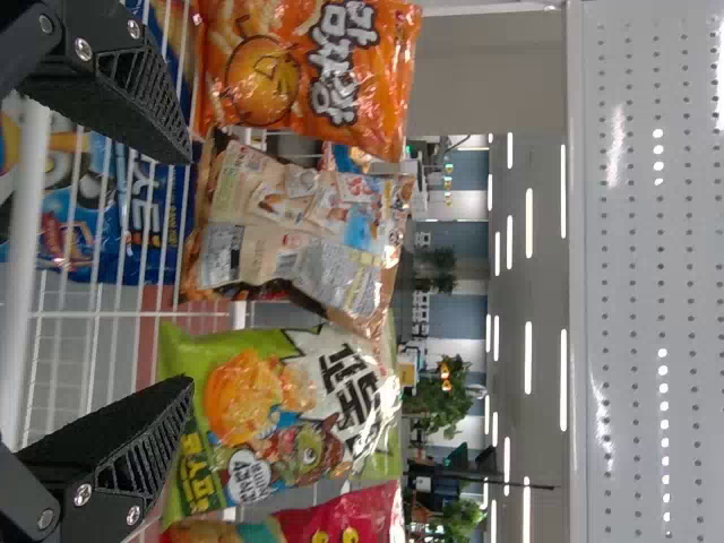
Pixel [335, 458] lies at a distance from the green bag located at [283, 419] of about 6.1 centimeters.
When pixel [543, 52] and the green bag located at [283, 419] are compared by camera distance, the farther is pixel [543, 52].
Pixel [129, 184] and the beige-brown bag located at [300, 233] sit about 16.5 centimeters from each other.
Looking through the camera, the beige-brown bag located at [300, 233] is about 37.5 centimeters away.
